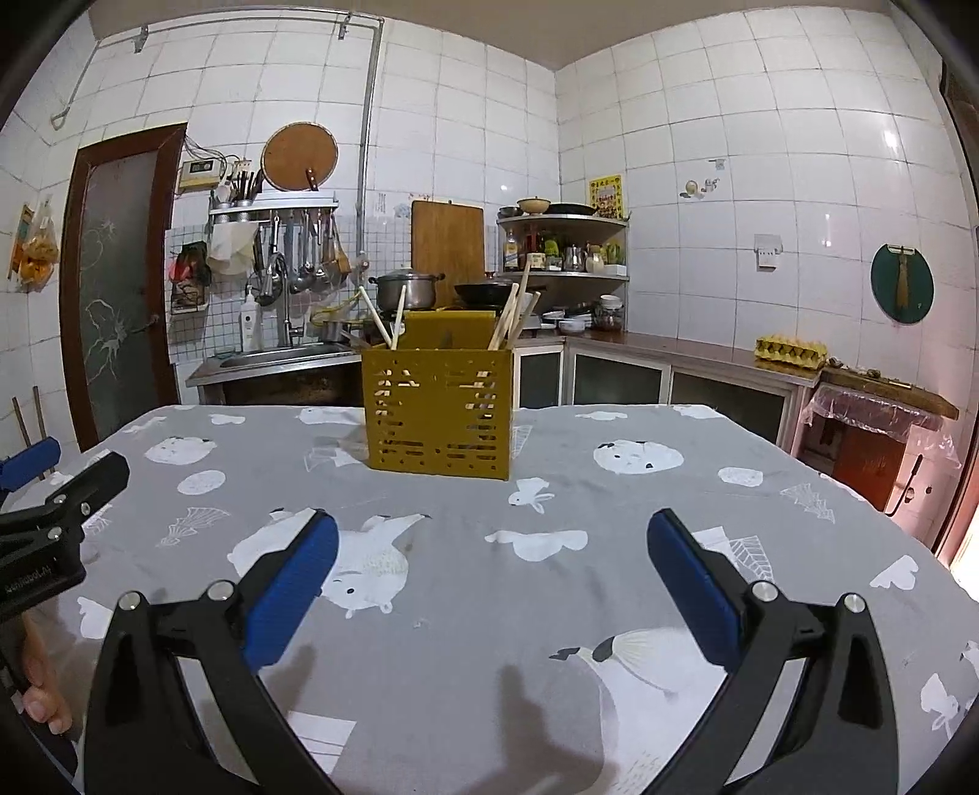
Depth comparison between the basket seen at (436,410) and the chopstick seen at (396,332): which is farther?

chopstick

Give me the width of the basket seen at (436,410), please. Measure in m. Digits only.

0.151

